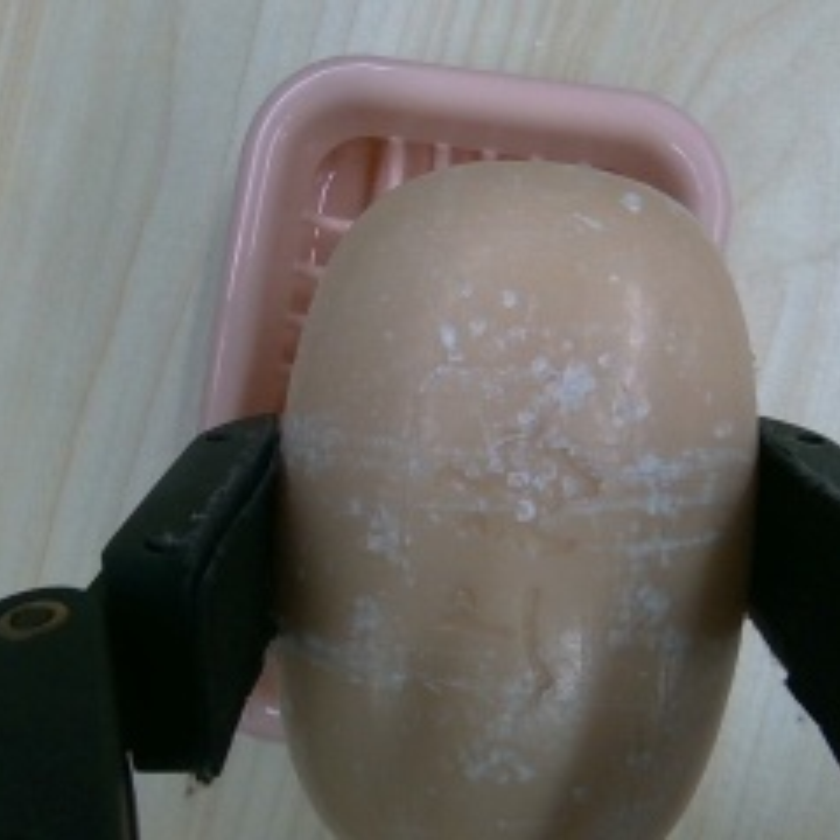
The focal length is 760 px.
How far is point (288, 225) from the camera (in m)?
0.138
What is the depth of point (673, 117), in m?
0.126
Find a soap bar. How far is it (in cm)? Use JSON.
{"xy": [523, 411], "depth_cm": 7.4}
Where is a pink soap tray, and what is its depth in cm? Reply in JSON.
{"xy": [372, 120], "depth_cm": 13.8}
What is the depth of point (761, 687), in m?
0.160
